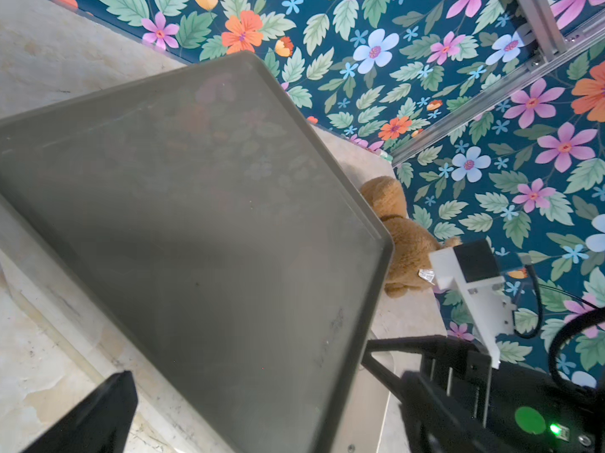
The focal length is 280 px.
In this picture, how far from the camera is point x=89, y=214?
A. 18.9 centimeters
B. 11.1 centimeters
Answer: B
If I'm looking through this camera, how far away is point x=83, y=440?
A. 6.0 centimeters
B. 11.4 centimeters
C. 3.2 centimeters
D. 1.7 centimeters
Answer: A
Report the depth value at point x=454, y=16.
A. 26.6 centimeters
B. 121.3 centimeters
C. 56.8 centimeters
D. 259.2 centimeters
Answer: C
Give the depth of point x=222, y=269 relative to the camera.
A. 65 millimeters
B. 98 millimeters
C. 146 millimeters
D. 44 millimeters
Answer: C
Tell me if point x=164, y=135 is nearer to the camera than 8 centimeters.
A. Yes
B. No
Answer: B
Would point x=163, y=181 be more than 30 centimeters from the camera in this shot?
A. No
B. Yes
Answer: A
